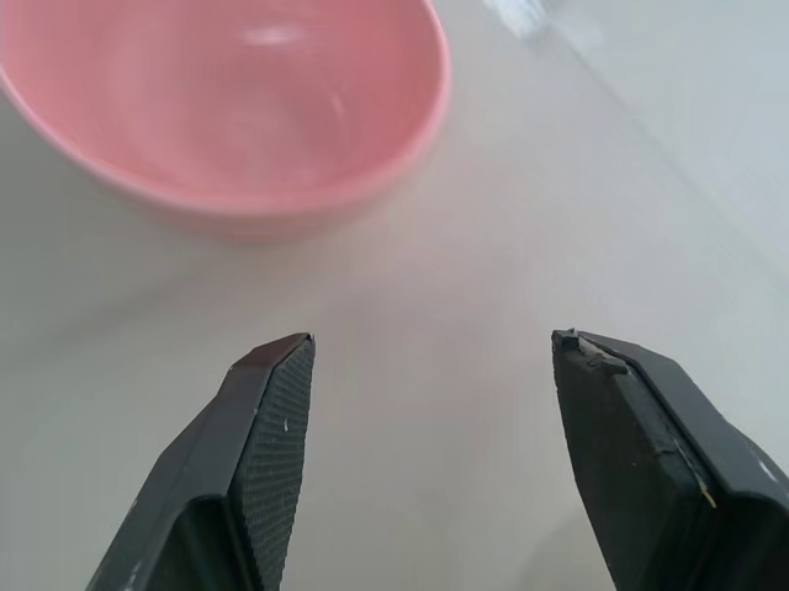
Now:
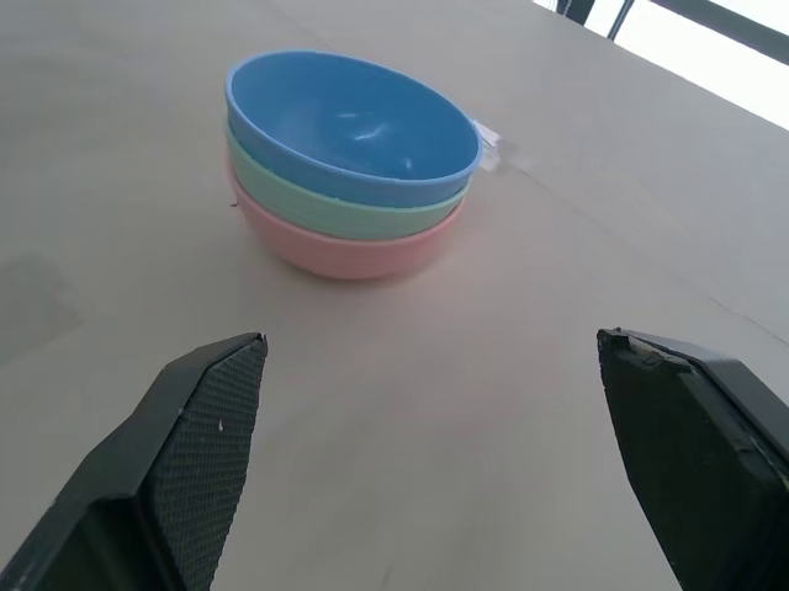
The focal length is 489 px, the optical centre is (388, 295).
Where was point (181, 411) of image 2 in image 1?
on the gripper
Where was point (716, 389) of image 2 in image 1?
on the gripper
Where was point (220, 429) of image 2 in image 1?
on the gripper
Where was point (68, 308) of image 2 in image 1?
out of view
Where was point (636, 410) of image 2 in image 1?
on the gripper
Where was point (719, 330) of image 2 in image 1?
[760, 339]
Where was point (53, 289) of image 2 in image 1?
out of view
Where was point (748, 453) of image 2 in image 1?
on the gripper
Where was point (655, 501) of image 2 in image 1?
on the gripper
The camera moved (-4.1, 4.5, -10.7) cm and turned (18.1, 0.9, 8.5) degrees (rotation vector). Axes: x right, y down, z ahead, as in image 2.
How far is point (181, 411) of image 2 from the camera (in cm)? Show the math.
In image 1: it moves with the camera, so can't triangulate
Estimated depth ≈ 6.6 cm
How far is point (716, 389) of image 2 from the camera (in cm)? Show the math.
In image 1: it moves with the camera, so can't triangulate
Estimated depth ≈ 6.8 cm
